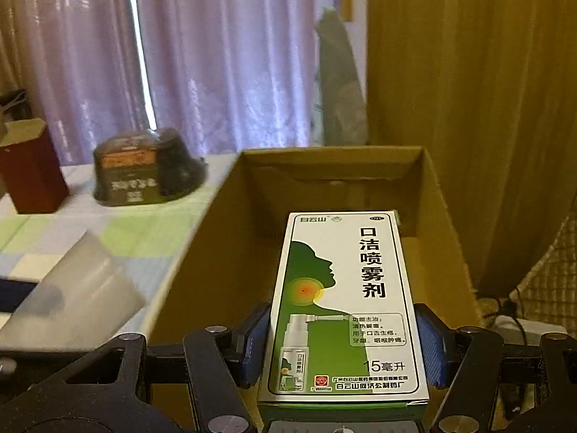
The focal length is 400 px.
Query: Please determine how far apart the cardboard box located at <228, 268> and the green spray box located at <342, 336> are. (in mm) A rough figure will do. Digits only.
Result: 281
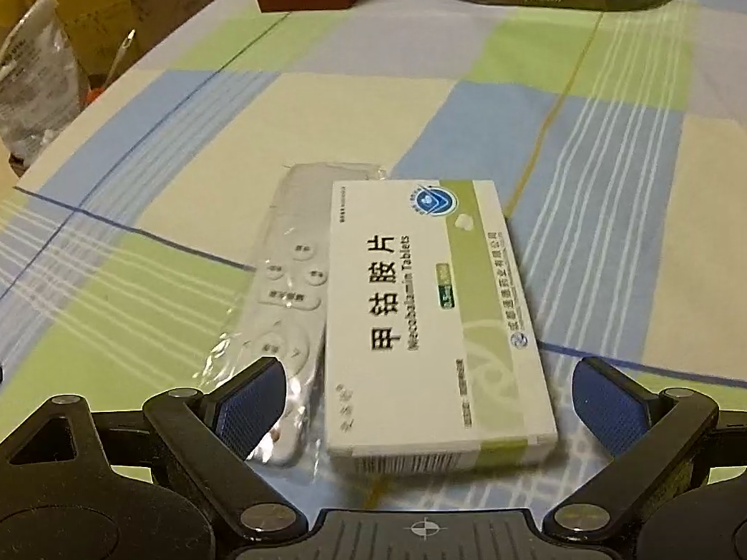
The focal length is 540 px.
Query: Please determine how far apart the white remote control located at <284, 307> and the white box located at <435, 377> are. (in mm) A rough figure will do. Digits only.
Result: 79
